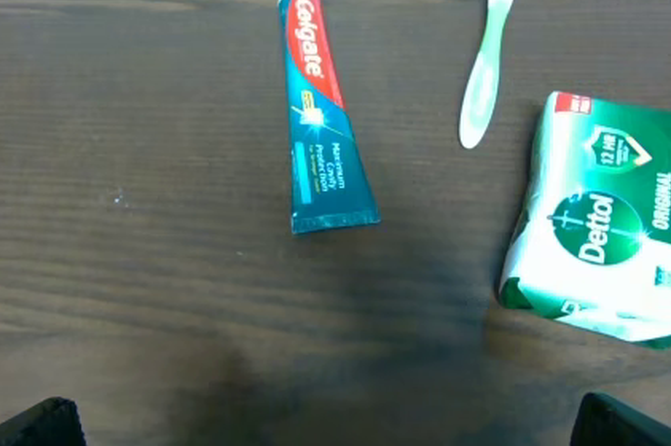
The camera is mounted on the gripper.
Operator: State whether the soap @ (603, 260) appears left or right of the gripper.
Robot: right
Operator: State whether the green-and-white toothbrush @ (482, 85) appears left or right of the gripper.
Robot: right
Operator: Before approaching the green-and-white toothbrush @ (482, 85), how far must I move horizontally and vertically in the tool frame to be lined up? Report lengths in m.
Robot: right by 0.074 m / up by 0.033 m
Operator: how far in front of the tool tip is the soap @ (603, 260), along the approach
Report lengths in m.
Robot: roughly 0.071 m
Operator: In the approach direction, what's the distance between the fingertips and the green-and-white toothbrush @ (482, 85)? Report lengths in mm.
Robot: roughly 165 mm
